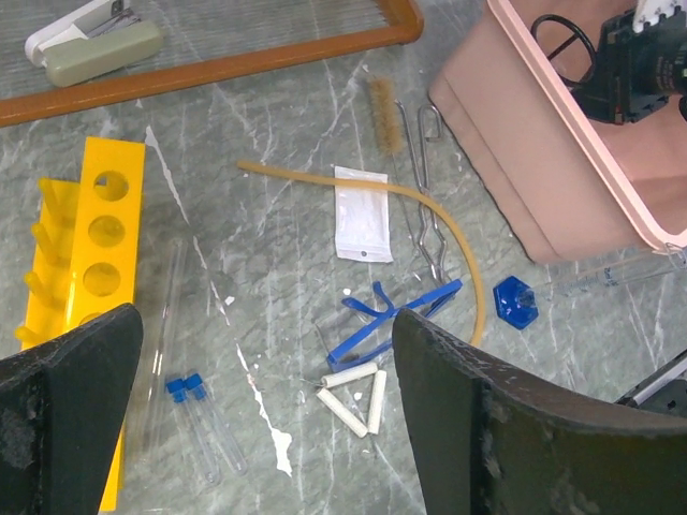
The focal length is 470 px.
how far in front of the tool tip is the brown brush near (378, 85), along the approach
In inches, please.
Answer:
The brown brush near (378, 85) lies ahead of the gripper tips, along the gripper axis, by 15.0 in.
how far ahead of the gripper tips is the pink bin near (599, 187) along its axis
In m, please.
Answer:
Along the gripper's pointing direction, the pink bin near (599, 187) lies ahead of the fingertips by 0.224 m.
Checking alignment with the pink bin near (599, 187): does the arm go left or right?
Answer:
To grasp the pink bin near (599, 187), the jaws have to slide right.
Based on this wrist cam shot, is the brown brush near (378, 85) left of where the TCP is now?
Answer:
no
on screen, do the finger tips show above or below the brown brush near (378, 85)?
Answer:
In the photo, the finger tips are below the brown brush near (378, 85).
